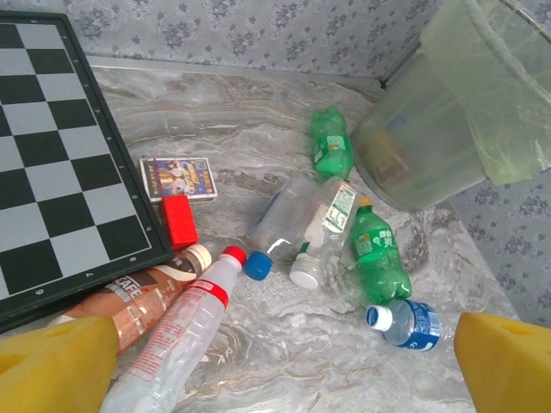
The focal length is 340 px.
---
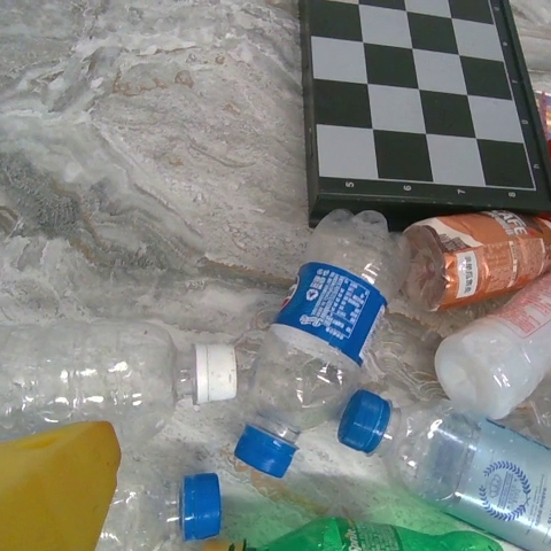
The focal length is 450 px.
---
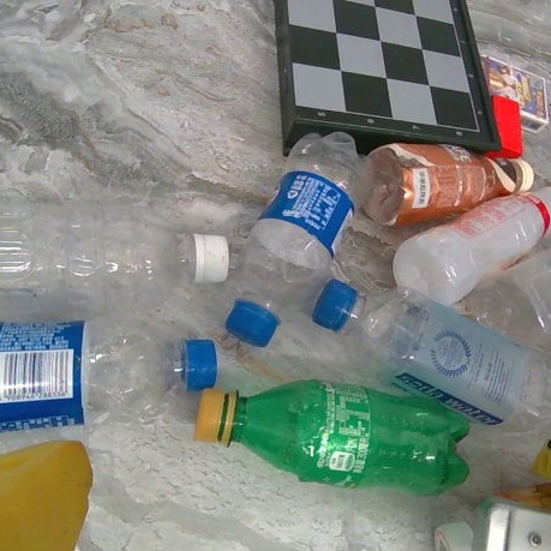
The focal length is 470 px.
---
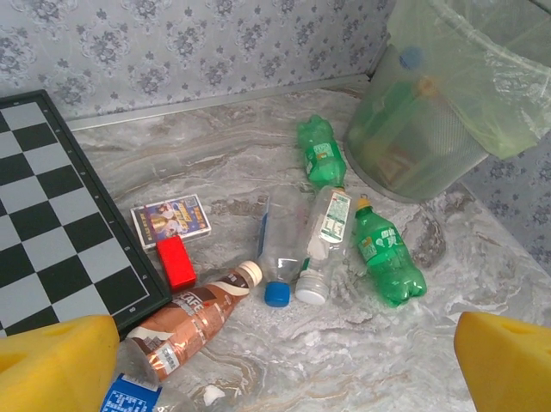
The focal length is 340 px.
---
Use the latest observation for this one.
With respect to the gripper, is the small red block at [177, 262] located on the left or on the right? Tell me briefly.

Left, judging by the image.

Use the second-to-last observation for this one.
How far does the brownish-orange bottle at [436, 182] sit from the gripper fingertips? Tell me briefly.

It measures 28.2 cm.

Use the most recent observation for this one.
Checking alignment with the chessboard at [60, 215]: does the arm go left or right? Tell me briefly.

Left, I think.

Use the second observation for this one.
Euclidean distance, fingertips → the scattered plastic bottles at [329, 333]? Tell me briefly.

Around 14.6 cm to the scattered plastic bottles at [329, 333].

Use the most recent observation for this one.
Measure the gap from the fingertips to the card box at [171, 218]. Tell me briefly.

Around 37.2 cm to the card box at [171, 218].

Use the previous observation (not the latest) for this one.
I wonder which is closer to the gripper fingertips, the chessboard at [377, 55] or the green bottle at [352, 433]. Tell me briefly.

The answer is the green bottle.

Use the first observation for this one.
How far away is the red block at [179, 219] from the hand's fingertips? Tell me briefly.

That's about 31.7 cm.

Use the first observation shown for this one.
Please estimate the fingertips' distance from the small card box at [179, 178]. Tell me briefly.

The small card box at [179, 178] is 36.2 cm away.

